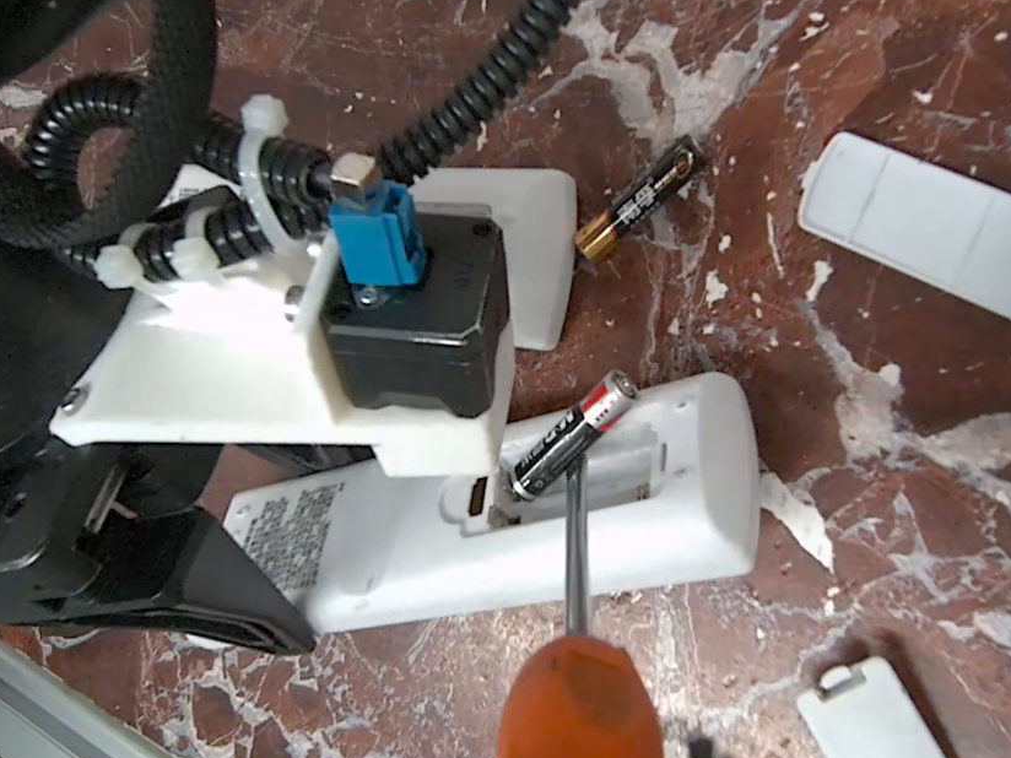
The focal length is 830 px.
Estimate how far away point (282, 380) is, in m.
0.16
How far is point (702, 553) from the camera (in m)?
0.19
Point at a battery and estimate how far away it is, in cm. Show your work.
Pixel: (614, 396)
Edge pixels: (513, 493), (631, 380)
Size in pixels = √((631 − 513)² + (493 − 380)²) = 163 px
Real size ≈ 4.2 cm
Distance = focal length × real size / size in pixels = 830 × 4.2 / 163 = 21.4 cm
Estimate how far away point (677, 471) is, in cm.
19.5
